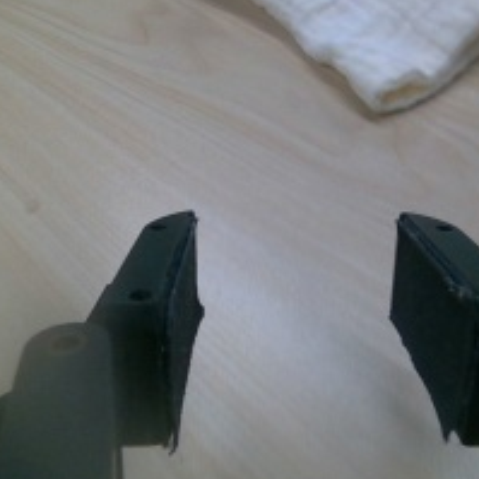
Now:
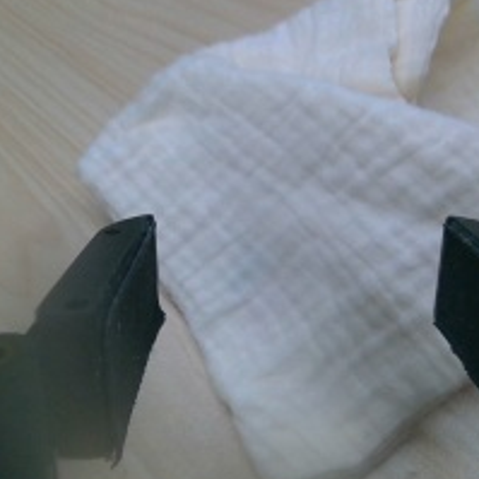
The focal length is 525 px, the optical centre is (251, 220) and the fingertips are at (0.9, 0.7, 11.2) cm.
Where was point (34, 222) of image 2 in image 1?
[146, 4]
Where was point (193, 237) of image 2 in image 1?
out of view
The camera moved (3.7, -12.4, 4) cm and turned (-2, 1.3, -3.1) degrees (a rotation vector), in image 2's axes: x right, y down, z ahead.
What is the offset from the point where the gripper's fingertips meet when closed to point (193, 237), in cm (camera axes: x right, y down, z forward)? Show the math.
In image 1: out of view, so can't triangulate
Estimated depth ≈ 18.9 cm
Right of the camera = (x - centre x) · depth / focal length = (193 - 251) · 18.9 / 525 = -2.1 cm
Down from the camera = (y - centre y) · depth / focal length = (237 - 220) · 18.9 / 525 = 0.6 cm
From the fingertips = (right, down, depth) - fingertips = (-2.1, 0.6, 18.9) - (0.9, 0.7, 11.2) = (-3.0, -0.1, 7.7) cm
Would the fingertips close on that exact spot? no
